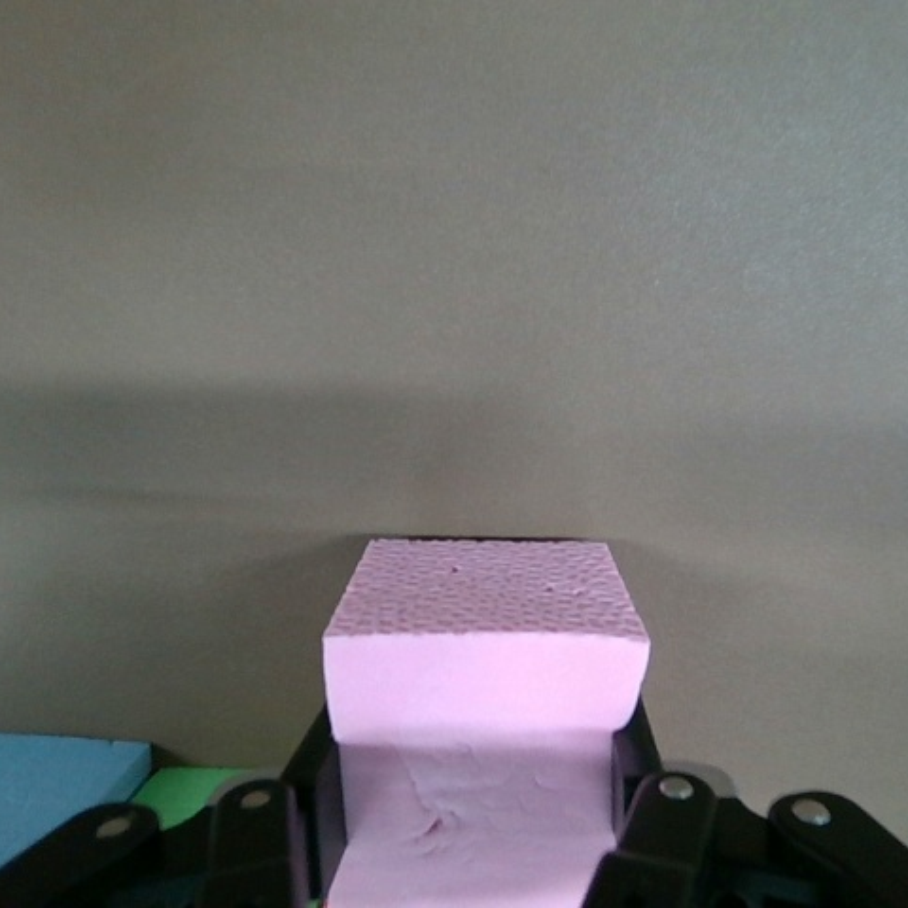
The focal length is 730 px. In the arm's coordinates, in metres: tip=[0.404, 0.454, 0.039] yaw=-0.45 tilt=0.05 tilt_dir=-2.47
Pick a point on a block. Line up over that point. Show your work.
Block: at (483, 663)
Spot straight below the gripper: (484, 723)
Offset right in the picture: about 0.003 m
Offset up in the picture: about 0.028 m
Picture right, in the arm's axes = (cos(yaw), sin(yaw)) = (cos(-0.45), sin(-0.45)) = (0.900, -0.435)
Picture up, in the arm's axes = (-sin(yaw), cos(yaw)) = (0.435, 0.900)
Move = offset right * picture right + offset up * picture up = 0.003 * (0.900, -0.435) + 0.028 * (0.435, 0.900) = (0.015, 0.024) m
Goal = tip + move = (0.404, 0.454) + (0.015, 0.024) = (0.419, 0.478) m
Length of the move = sqrt(0.015^2 + 0.024^2) = 0.028 m
Lined up before the move (within 0.02 m)? 0.028 >= 0.02, so no
